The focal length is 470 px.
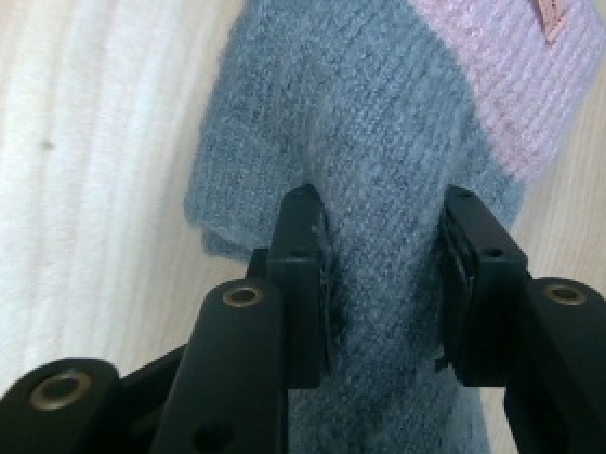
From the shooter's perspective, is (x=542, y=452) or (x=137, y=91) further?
(x=137, y=91)

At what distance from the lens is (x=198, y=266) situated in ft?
0.55

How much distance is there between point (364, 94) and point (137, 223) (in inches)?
4.33

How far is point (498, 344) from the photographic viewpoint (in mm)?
79

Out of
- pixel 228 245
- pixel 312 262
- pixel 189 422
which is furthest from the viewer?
pixel 228 245

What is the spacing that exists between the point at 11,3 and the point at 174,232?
0.10 m

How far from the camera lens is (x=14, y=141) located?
0.17 metres

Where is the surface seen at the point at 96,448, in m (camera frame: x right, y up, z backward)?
(-0.024, -0.026, -0.057)

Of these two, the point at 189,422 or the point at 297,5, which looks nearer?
the point at 189,422

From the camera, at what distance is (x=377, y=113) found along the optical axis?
0.281ft

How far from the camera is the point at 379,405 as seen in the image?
0.290 feet

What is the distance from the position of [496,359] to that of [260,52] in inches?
2.92

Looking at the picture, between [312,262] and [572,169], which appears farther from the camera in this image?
[572,169]

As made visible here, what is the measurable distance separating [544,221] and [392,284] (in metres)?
0.12

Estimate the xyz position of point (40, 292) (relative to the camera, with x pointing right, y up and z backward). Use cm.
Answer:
(-8.8, -2.2, -16.6)

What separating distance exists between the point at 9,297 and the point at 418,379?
143mm

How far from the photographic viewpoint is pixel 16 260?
0.17m

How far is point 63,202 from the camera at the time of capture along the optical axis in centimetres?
16.9

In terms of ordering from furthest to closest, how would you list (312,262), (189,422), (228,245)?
(228,245), (312,262), (189,422)

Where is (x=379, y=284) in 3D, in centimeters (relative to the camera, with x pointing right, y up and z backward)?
(1.5, -1.1, -8.8)

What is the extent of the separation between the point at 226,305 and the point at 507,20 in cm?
8.1

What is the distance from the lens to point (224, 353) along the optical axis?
6.4 cm

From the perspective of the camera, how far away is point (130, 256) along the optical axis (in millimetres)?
168
